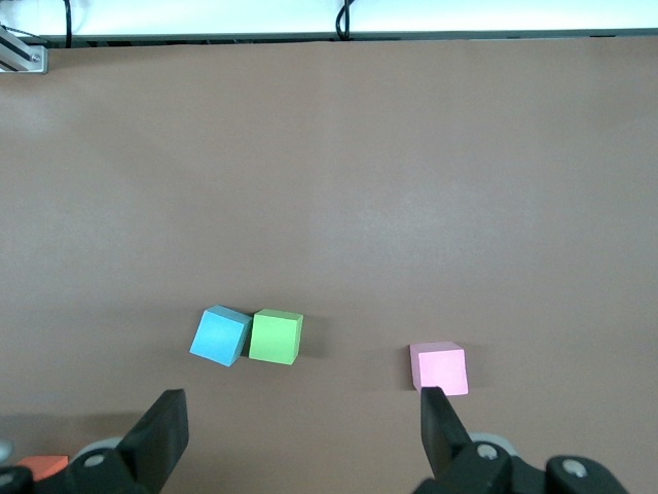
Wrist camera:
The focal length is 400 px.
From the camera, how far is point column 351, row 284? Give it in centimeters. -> Depth: 59.4 cm.
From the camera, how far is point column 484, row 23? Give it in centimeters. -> Depth: 59.0 cm.
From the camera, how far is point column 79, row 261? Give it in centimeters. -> Depth: 60.6 cm.
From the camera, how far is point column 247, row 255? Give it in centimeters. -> Depth: 59.9 cm.
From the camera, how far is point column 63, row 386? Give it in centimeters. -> Depth: 60.1 cm.
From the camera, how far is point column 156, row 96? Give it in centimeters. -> Depth: 61.0 cm.
